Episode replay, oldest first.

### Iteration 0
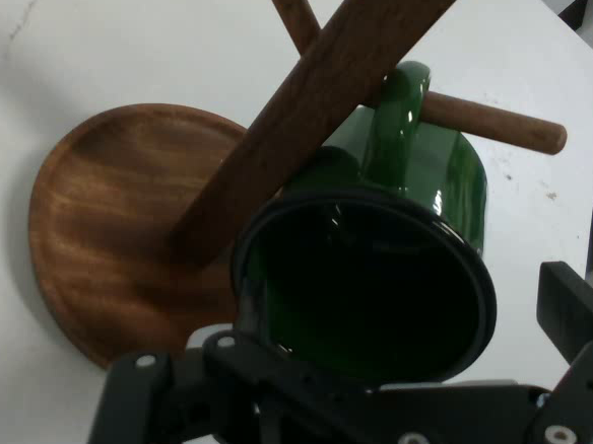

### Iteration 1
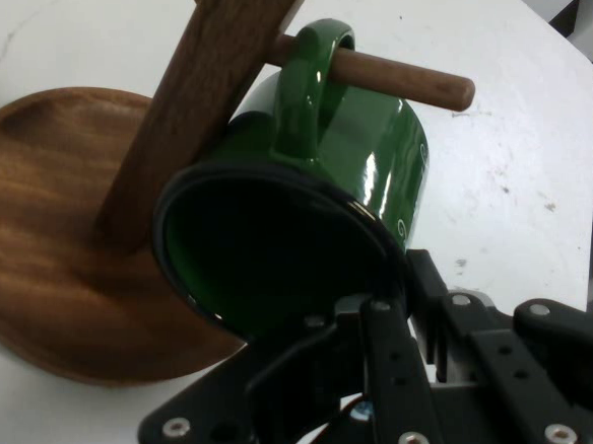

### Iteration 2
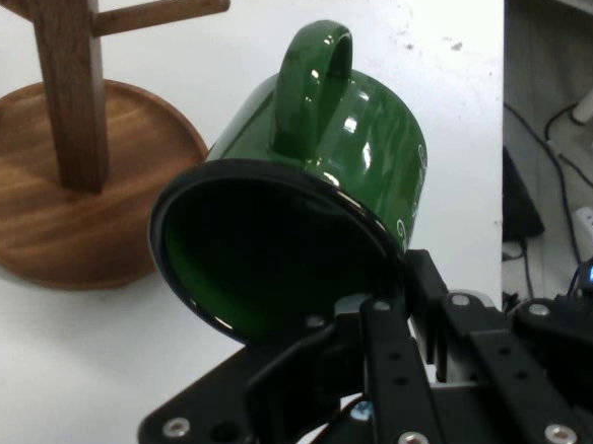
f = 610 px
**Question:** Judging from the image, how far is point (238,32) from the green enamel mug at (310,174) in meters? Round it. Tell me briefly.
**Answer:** 0.35 m or so.

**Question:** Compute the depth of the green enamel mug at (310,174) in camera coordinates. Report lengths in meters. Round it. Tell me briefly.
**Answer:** Depth: 0.17 m.

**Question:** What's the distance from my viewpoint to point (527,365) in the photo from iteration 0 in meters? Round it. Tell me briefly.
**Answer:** 0.39 m.

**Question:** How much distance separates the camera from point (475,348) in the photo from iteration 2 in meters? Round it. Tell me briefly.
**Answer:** About 0.12 m.

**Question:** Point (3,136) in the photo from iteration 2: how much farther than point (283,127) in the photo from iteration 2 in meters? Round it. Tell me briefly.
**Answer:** About 0.20 m.

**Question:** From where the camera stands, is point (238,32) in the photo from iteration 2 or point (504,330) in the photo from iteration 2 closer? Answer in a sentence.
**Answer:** I'd say point (504,330) in the photo from iteration 2.

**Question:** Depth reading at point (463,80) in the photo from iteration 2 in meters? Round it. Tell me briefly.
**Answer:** Around 0.52 m.

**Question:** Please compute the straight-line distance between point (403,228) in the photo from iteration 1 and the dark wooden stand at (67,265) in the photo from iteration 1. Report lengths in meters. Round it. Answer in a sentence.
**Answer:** It comes to 0.14 m.

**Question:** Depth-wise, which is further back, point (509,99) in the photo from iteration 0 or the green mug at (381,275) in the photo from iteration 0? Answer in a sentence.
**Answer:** Point (509,99) in the photo from iteration 0 sits farther back.

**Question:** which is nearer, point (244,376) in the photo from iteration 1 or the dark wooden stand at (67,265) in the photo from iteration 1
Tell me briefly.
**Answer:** point (244,376) in the photo from iteration 1

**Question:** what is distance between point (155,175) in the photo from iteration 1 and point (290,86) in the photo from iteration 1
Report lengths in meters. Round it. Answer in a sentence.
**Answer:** They're about 0.10 m apart.

